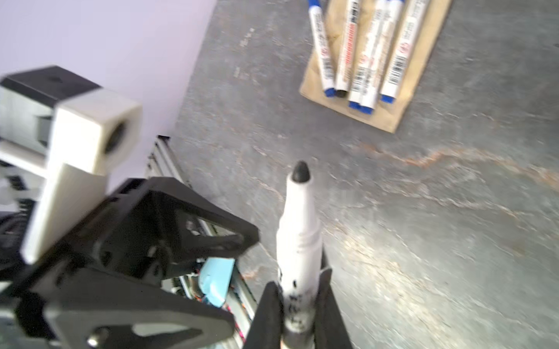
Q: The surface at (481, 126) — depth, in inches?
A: 7.6 inches
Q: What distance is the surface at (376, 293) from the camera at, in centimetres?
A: 25.0 centimetres
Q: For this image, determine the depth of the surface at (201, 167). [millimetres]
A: 505 millimetres
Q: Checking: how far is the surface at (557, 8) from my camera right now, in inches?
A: 6.3 inches
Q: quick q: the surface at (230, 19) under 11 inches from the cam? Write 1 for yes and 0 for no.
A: 0
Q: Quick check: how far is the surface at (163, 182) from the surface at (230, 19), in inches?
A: 15.0 inches
